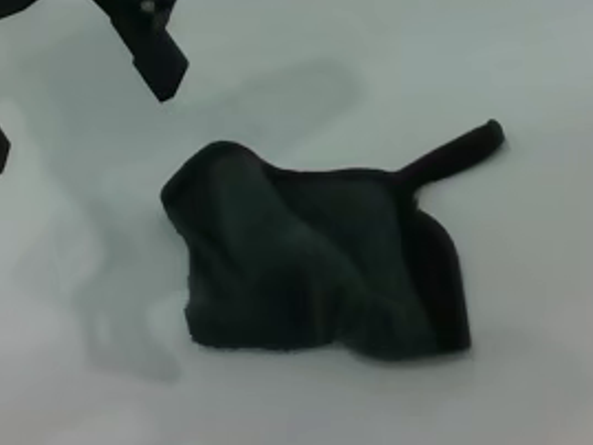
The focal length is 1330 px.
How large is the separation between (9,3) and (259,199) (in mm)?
118

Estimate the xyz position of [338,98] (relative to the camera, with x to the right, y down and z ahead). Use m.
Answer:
(0.018, -0.054, 0.572)

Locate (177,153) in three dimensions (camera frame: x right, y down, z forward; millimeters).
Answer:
(-50, -29, 564)

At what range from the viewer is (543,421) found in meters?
0.408

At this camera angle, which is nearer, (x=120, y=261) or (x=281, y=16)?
(x=120, y=261)

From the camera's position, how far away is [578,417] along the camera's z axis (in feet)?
1.335

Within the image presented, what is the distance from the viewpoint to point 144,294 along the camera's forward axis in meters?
0.493

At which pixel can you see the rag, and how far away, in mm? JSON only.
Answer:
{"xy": [314, 256], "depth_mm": 443}

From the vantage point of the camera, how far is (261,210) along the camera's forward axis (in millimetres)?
469

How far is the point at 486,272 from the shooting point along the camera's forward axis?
1.528 ft

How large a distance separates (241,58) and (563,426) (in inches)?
10.61

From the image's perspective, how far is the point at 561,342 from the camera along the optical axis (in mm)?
432

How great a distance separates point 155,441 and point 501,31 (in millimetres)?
258

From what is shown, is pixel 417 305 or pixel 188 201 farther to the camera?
pixel 188 201

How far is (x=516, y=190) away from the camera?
1.634 ft

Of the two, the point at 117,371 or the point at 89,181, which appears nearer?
the point at 117,371

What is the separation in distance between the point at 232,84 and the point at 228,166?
11.7 cm

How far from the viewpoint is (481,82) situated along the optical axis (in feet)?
1.838
